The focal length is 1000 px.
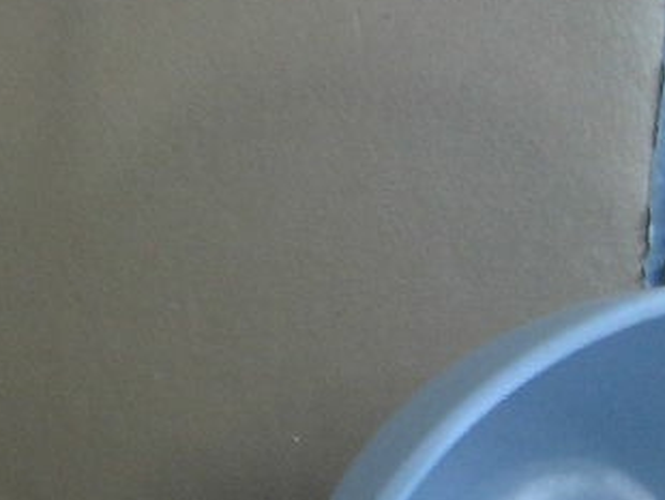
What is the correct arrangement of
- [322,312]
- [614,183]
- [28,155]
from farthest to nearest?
[614,183] → [322,312] → [28,155]

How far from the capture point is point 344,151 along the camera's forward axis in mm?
203

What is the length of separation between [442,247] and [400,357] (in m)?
0.024

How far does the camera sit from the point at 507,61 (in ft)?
0.700

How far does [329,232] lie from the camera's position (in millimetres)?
203

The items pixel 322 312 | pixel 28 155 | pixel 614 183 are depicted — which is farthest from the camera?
pixel 614 183

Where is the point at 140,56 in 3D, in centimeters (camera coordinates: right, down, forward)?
(-3.7, -3.7, 18.8)

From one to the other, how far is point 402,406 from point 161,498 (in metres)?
0.051

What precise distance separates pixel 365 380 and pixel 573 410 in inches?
1.62

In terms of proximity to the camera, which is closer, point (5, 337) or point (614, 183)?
point (5, 337)

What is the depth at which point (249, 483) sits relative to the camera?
0.202 metres

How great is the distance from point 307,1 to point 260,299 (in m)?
0.060

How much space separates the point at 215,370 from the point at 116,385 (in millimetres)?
20

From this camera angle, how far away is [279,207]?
0.199 metres

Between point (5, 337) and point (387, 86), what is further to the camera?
point (387, 86)

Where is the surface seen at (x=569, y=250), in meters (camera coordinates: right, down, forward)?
(0.050, 0.000, 0.222)

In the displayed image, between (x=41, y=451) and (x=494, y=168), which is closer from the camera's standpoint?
(x=41, y=451)

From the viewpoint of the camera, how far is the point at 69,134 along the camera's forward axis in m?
0.184

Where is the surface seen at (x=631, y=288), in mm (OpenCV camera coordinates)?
(65, 8, 230)

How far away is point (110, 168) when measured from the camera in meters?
0.187

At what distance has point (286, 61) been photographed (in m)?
0.198

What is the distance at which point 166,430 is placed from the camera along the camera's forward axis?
0.195 metres

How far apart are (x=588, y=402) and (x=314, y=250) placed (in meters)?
0.058
